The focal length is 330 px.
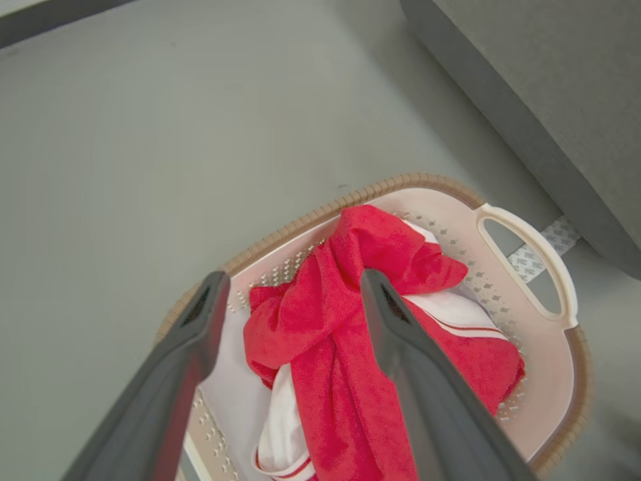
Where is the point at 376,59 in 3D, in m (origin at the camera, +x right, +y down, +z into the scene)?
(0.087, -0.284, 0.527)

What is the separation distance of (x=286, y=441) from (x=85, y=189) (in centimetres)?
38.0

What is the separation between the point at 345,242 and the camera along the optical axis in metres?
0.233

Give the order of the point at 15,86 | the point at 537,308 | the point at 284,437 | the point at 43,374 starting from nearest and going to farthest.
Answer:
1. the point at 284,437
2. the point at 537,308
3. the point at 43,374
4. the point at 15,86

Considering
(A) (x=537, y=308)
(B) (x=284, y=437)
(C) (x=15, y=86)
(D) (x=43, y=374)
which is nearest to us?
(B) (x=284, y=437)

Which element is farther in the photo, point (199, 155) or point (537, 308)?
point (199, 155)

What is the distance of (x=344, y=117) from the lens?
1.580 ft

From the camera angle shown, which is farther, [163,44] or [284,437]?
[163,44]

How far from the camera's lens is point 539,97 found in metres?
0.381

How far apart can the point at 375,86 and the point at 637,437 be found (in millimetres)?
570

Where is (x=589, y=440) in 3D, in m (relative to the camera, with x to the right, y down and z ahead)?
(0.316, 0.234, 0.383)

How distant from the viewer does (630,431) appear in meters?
0.394

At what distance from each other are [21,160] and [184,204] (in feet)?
0.746

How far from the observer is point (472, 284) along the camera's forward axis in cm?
32.9

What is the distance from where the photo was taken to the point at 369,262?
24.6 centimetres

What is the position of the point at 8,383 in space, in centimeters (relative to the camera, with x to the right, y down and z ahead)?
(-33.8, 15.5, 30.4)

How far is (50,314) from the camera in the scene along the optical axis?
0.333 metres

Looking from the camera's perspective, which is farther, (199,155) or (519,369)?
(199,155)

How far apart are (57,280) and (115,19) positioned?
41.4 centimetres

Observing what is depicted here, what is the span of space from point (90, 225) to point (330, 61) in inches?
16.33

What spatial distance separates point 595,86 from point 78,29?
66.9 cm

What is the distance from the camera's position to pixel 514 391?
0.290 m

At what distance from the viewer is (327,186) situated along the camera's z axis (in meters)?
0.441
